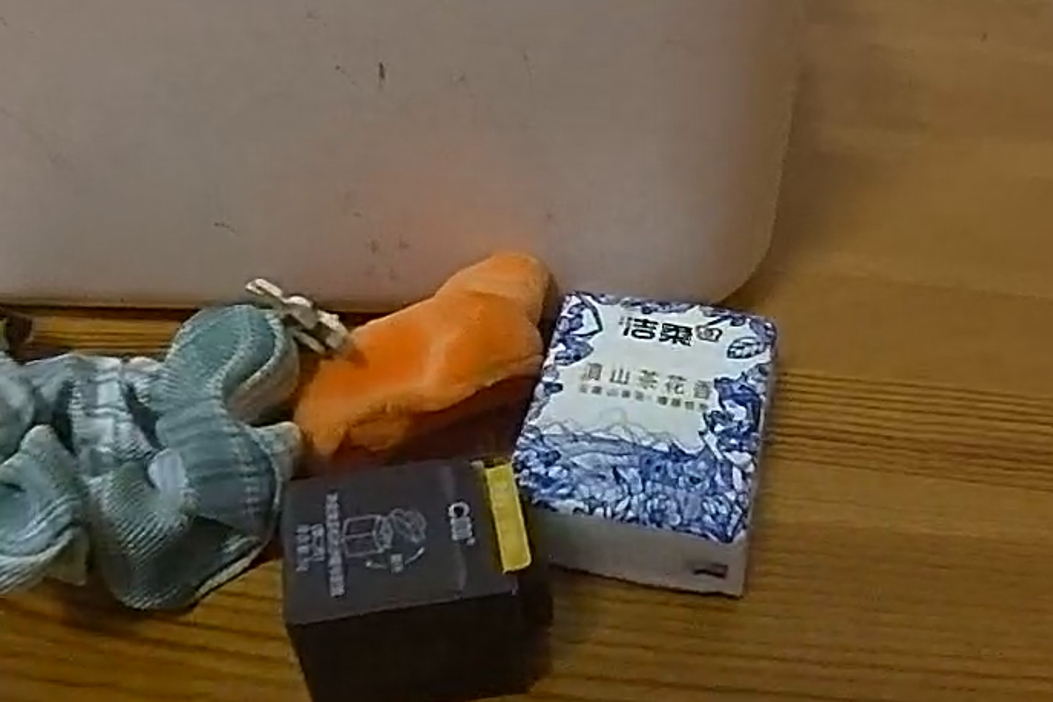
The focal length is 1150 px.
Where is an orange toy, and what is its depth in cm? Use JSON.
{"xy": [466, 350], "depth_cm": 22.1}
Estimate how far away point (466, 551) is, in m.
0.188
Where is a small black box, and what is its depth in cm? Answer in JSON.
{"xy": [414, 598], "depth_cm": 18.2}
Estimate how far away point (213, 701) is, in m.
0.208
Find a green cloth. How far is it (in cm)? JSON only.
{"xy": [143, 480], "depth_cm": 20.6}
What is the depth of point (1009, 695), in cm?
19.5
